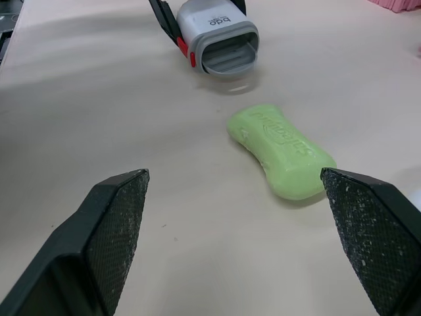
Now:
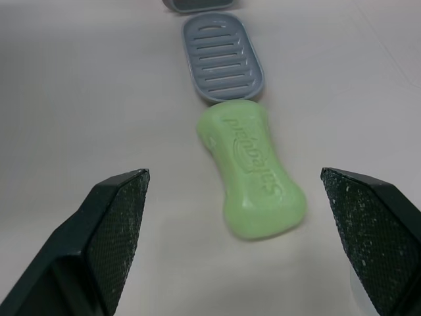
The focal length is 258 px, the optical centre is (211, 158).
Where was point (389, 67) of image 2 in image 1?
[362, 72]
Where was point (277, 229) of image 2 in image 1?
[319, 183]
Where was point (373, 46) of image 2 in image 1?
[344, 62]
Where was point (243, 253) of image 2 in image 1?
[295, 212]
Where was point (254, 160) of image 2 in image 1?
[283, 136]
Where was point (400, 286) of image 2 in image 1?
on the gripper
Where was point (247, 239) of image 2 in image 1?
[295, 202]
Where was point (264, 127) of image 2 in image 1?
[283, 115]
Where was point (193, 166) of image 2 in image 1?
[231, 157]
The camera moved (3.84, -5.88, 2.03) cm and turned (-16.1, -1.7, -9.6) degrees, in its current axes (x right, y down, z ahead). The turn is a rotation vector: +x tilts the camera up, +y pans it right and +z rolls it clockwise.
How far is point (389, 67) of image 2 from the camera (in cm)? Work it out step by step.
Match in image 1: (362, 72)
Lens distortion: small
Corrected for the turn = (362, 72) rotated by (16.1, 1.7, 9.6) degrees = (415, 12)
Disparity in y = 12 − 67 = -55 px
Pixels from centre = 12 − 158 = -146 px
Depth = (focal length × move down − pixels from centre × move ahead) / disparity = (258 × (-5.88) − (-146) × 2.03) / (-55) = (-1517.04 − (-296.38)) / (-55) = -1220.66 / (-55) = 22.2 cm
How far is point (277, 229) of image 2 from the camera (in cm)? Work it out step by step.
Match in image 1: (319, 183)
Lens distortion: small
Corrected for the turn = (319, 183) rotated by (16.1, 1.7, 9.6) degrees = (329, 129)
Disparity in y = 129 − 229 = -100 px
Pixels from centre = 129 − 158 = -29 px
Depth = (focal length × move down − pixels from centre × move ahead) / disparity = (258 × (-5.88) − (-29) × 2.03) / (-100) = (-1517.04 − (-58.87)) / (-100) = -1458.17 / (-100) = 14.6 cm
